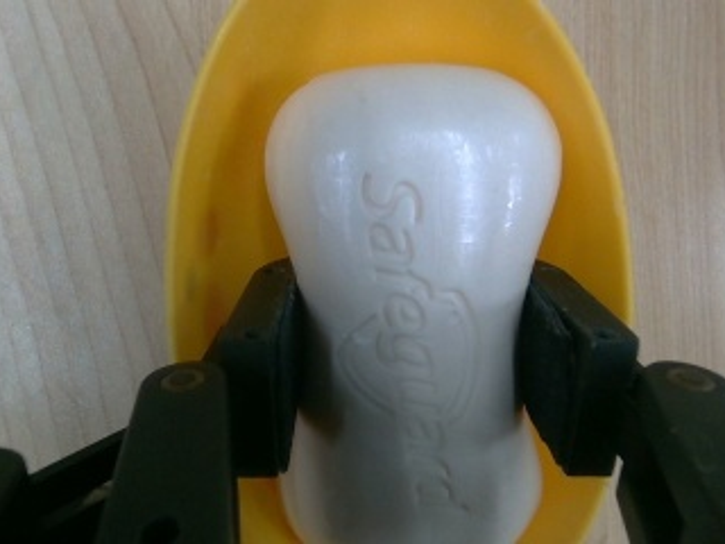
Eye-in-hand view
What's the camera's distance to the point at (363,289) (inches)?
Depth: 2.7 in.

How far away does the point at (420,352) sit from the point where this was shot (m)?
Its depth is about 0.068 m.

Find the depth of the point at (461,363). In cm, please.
I'd estimate 6.9 cm.

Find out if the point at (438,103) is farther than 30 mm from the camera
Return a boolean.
true

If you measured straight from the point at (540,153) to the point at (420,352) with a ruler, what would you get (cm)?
approx 3.3 cm

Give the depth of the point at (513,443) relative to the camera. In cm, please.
Close to 7.5 cm.

